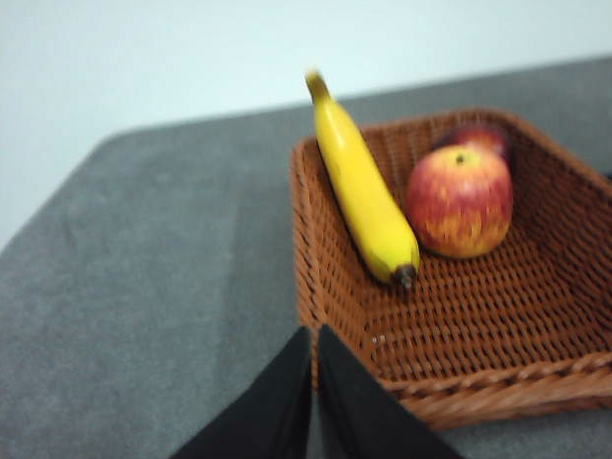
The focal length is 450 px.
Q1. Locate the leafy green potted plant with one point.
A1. Leafy green potted plant not visible.

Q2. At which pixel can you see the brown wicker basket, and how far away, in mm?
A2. (466,320), 262 mm

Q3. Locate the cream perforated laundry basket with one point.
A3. Not found.

